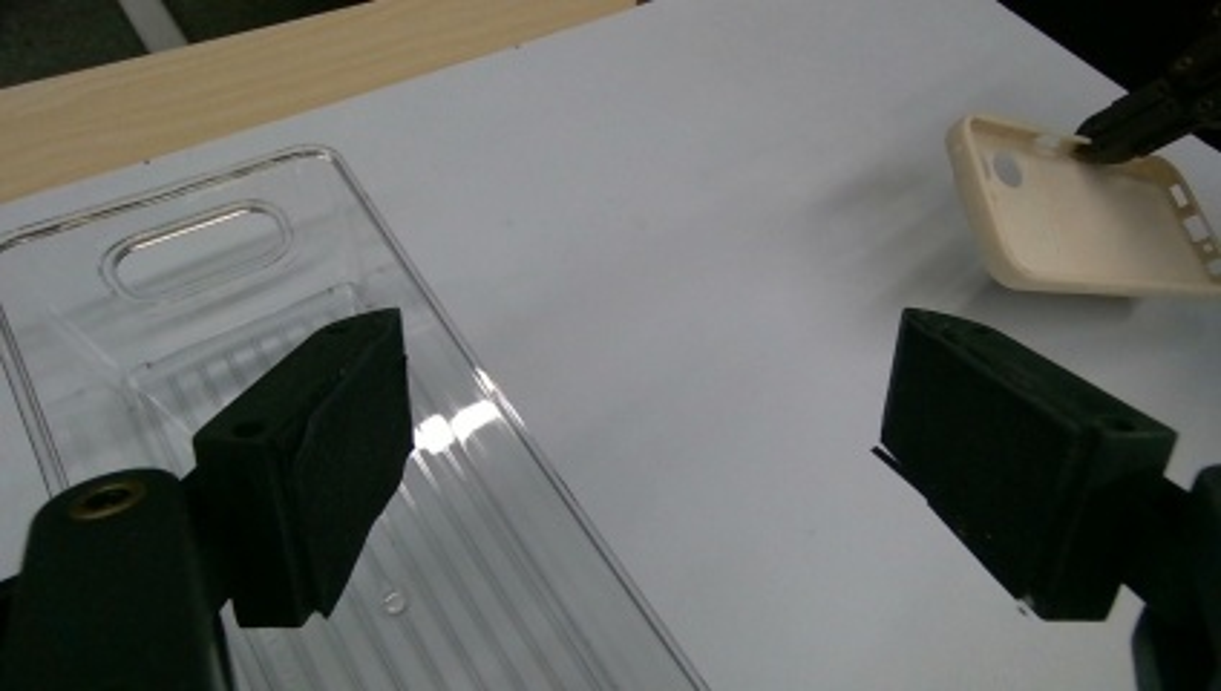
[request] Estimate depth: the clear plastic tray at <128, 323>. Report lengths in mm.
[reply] 225 millimeters
